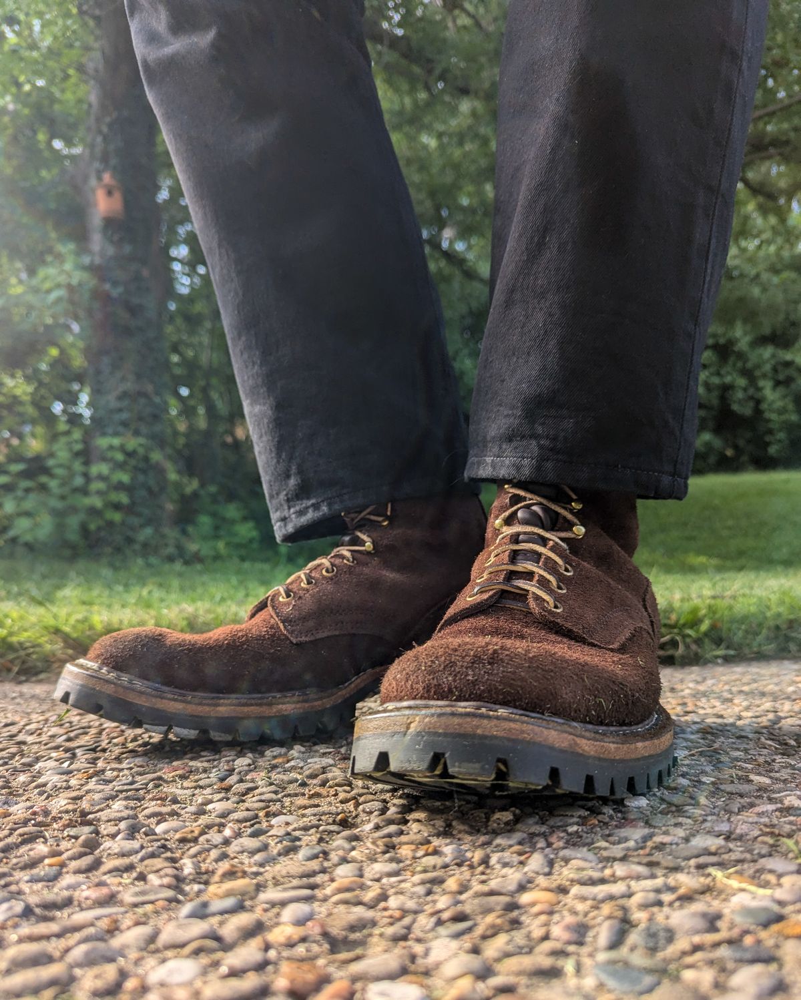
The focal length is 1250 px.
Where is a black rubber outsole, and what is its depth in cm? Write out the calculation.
Location: (218, 708)
Endpoints: (53, 696), (353, 714)
Size in pixels = √((353 − 53)² + (714 − 696)²) = 301 px
Physical size ≈ 15.0 cm
Depth = focal length × physical size ÷ size in pixels = 1250 × 15.0 ÷ 301 = 62.3 cm
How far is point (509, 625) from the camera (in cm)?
54.3
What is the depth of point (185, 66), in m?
0.654
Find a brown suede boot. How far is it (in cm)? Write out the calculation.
Location: (294, 635)
Endpoints: (75, 707), (480, 545)
Size in pixels = √((480 − 75)² + (707 − 545)²) = 436 px
Physical size ≈ 22.5 cm
Depth = focal length × physical size ÷ size in pixels = 1250 × 22.5 ÷ 436 = 64.5 cm
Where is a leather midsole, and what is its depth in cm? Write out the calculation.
Location: (207, 702)
Endpoints: (60, 681), (375, 681)
Size in pixels = 375 − 60 = 315 px
Physical size ≈ 15.7 cm
Depth = focal length × physical size ÷ size in pixels = 1250 × 15.7 ÷ 315 = 62.3 cm
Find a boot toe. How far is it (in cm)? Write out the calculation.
Location: (527, 678)
Endpoints: (391, 668), (659, 690)
Size in pixels = √((659 − 391)² + (690 − 668)²) = 269 px
Physical size ≈ 11.1 cm
Depth = focal length × physical size ÷ size in pixels = 1250 × 11.1 ÷ 269 = 51.6 cm
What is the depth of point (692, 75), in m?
0.558
